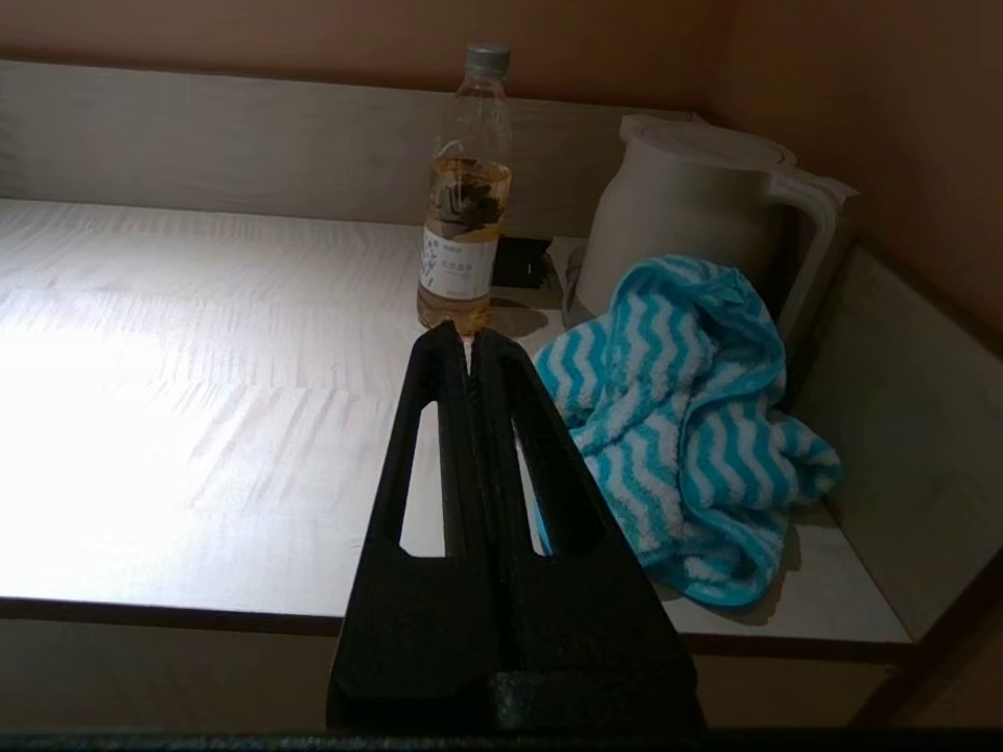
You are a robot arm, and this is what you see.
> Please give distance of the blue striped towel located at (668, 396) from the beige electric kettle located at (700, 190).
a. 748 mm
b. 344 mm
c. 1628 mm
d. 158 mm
d.
